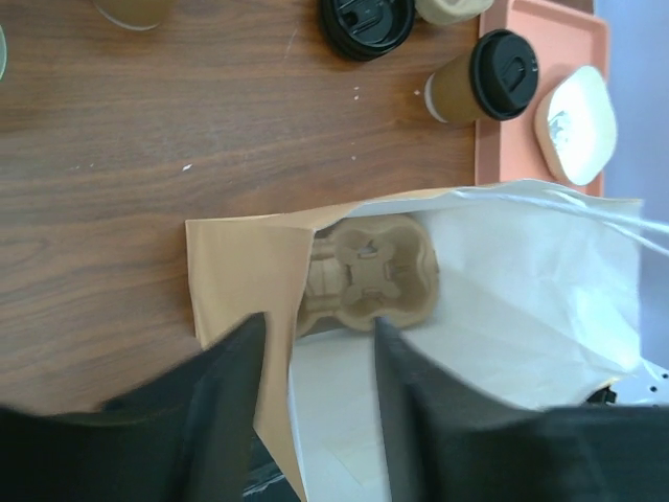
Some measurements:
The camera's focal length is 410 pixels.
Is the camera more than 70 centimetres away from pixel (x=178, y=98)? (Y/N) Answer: N.
